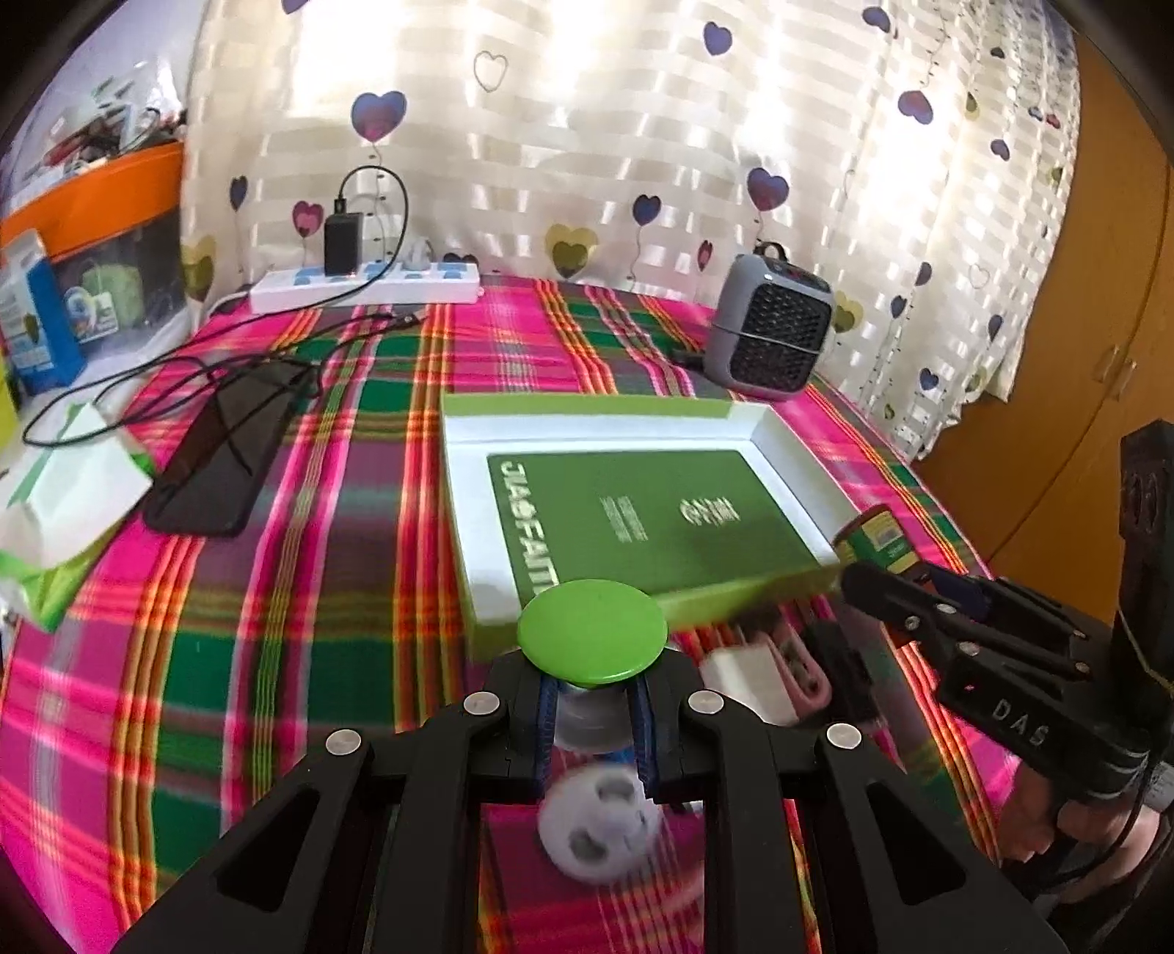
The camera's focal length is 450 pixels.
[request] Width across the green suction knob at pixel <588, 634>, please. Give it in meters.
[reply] 0.032 m
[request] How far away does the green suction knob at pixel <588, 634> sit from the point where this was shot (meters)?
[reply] 0.093 m
